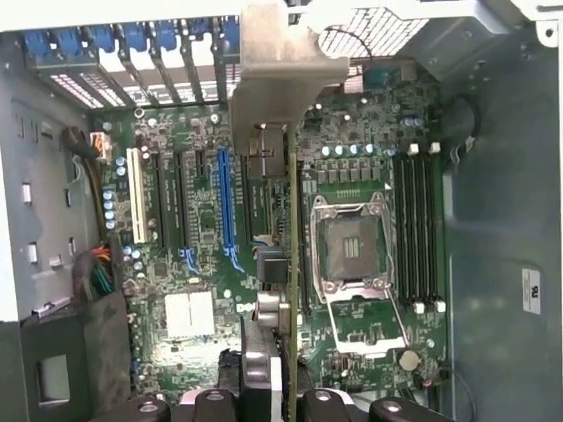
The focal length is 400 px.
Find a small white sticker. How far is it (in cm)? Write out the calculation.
Position in the image: (531, 290)
Edge pixels: (531, 268), (531, 312)
Size in the image = 312 - 268 = 44 px
Actual size ≈ 3.0 cm
Depth = focal length × actual size / size in the image = 400 × 3.0 / 44 = 27.3 cm
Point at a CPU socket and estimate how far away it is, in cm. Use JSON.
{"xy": [351, 250], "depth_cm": 37.4}
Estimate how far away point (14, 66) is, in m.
0.244
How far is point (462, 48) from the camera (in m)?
0.271
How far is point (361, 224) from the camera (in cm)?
37.3
